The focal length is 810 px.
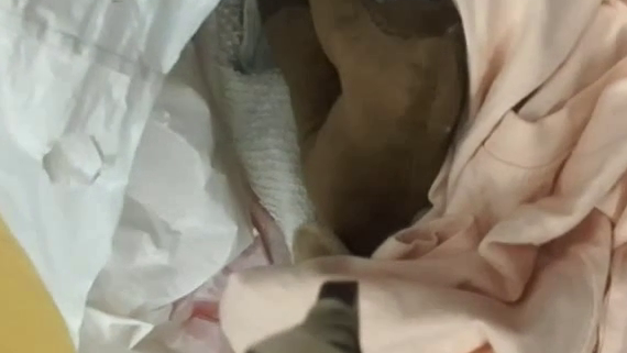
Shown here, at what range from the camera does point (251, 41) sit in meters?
0.332

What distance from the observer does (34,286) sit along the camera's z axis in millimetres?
521

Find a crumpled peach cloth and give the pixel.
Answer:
(598, 238)

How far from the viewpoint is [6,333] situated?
54.6cm

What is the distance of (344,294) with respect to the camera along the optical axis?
0.474 feet
